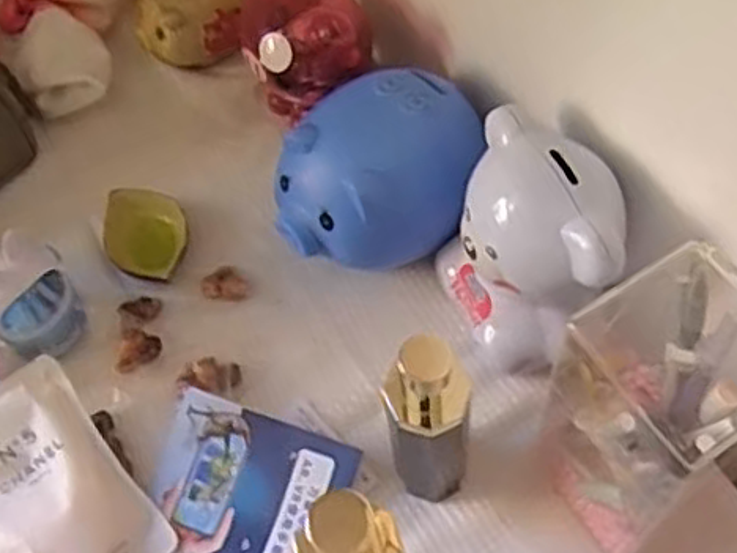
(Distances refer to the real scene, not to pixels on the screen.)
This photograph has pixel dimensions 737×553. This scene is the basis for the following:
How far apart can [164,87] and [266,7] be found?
0.132m

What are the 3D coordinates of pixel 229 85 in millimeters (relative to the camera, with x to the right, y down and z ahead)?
(-128, -175, 804)

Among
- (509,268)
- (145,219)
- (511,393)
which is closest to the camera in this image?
(509,268)

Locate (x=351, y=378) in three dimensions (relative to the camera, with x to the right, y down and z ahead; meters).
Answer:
(-0.013, 0.071, 0.661)

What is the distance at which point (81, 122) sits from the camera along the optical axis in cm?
79.8

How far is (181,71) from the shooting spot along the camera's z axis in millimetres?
801

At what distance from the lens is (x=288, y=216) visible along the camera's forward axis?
64.9cm

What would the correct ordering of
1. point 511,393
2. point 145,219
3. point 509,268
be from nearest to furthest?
point 509,268
point 511,393
point 145,219

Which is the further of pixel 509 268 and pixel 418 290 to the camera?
pixel 418 290

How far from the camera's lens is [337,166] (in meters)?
0.624

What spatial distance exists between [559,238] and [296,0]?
1.101 ft

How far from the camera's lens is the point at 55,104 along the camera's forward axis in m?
0.778

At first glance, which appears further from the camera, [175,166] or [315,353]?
[175,166]

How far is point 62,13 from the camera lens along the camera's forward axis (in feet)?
2.600

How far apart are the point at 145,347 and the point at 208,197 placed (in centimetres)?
14.6

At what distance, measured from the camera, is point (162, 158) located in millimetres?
783

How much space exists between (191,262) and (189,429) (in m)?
0.145

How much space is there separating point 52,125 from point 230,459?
35.9cm

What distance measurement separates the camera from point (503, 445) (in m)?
0.625

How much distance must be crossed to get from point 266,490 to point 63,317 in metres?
0.192

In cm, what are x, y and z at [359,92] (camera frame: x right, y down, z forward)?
(-0.7, -13.6, 65.1)

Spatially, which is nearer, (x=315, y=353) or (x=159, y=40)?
(x=315, y=353)

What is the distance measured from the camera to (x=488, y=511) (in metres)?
0.615
